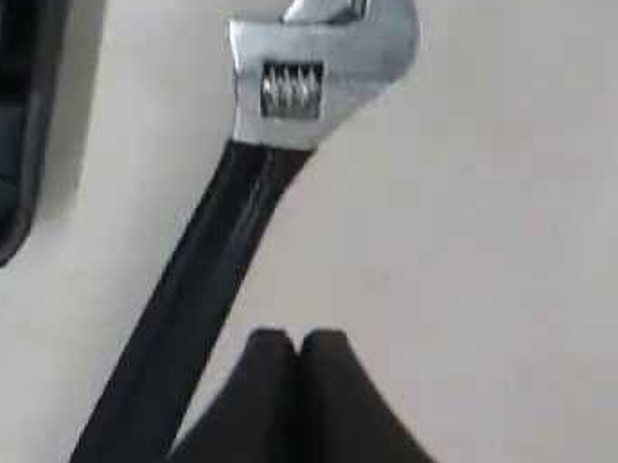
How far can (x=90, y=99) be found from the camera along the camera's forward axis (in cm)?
23.4

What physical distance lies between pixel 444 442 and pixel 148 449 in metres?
0.087

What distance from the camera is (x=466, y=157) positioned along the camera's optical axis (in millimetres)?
246

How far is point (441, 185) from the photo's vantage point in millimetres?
247

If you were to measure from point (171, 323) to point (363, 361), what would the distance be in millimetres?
57

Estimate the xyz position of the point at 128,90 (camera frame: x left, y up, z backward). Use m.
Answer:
(0.049, 0.038, -0.234)

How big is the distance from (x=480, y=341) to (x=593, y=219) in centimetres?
4.7

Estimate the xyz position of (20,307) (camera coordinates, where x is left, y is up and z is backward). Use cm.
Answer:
(8.1, -2.1, -24.9)

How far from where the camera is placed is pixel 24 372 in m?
0.255

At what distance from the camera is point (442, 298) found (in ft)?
0.843

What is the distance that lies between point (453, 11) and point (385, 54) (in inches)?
0.87

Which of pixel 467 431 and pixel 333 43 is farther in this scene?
pixel 467 431

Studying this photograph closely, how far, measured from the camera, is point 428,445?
271mm

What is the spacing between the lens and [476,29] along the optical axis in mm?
237

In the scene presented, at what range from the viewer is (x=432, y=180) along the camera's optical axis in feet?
0.809

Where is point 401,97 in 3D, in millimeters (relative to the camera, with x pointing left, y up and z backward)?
(-25, 36, -240)

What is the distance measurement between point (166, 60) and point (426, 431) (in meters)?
0.133

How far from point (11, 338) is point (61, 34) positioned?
9.1 cm

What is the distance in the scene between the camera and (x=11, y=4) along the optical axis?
0.660ft
